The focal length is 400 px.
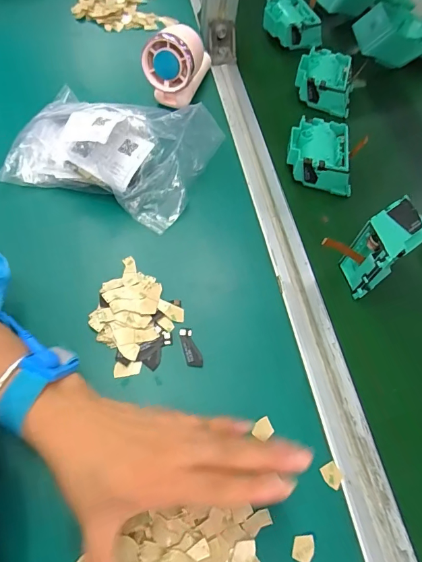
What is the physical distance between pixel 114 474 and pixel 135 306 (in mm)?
144

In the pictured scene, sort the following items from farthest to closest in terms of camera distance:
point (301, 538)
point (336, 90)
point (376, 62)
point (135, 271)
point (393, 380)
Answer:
1. point (376, 62)
2. point (336, 90)
3. point (393, 380)
4. point (135, 271)
5. point (301, 538)

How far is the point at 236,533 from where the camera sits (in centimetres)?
27.8

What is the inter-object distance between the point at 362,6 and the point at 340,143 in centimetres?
34.8

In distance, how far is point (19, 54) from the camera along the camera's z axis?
1.810ft

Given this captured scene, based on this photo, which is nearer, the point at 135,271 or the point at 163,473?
the point at 163,473

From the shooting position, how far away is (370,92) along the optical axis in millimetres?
623

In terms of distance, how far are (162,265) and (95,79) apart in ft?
1.26

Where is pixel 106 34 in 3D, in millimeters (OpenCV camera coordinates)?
(-149, -349, 567)

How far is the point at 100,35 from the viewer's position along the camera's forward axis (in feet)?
1.86

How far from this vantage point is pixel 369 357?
43.5cm

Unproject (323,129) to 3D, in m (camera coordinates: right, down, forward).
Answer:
(0.128, -0.174, 0.458)

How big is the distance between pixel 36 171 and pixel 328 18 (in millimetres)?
530

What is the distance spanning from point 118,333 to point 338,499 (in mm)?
214

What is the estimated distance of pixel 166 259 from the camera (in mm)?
386

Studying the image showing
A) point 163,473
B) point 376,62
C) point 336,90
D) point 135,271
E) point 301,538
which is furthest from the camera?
point 376,62

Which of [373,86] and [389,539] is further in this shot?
[373,86]

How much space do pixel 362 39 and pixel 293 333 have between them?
48.1 cm

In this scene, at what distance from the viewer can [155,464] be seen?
0.25m

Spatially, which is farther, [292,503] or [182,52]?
[182,52]

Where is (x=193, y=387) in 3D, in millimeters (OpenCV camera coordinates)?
(-14, 88, 330)

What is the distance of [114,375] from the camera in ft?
1.08

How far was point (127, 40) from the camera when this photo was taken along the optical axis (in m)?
0.58
